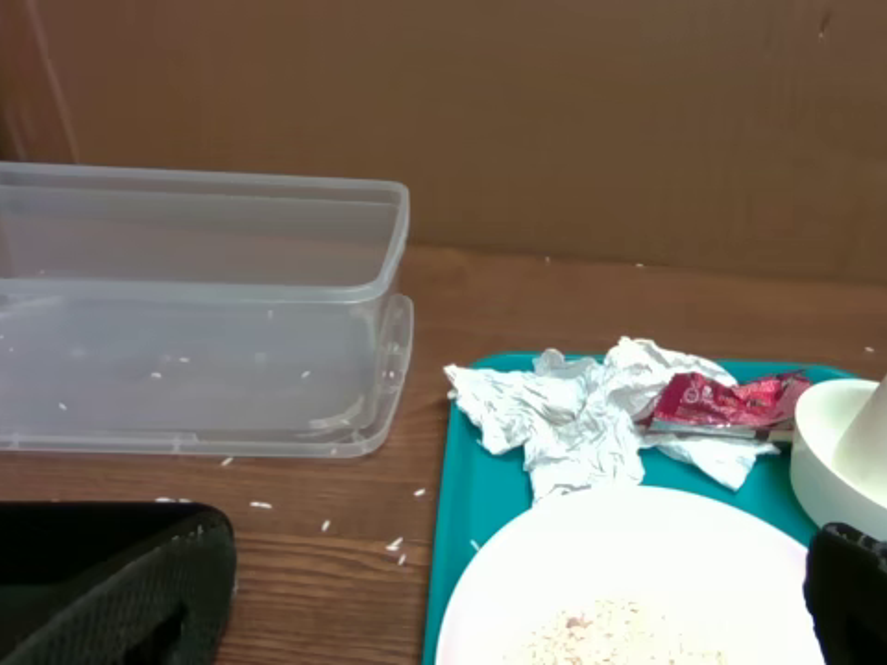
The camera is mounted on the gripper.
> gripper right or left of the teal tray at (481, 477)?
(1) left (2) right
2
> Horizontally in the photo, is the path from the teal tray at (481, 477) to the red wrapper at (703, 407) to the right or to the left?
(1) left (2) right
2
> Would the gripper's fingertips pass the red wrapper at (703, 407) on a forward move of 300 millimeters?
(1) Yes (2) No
1
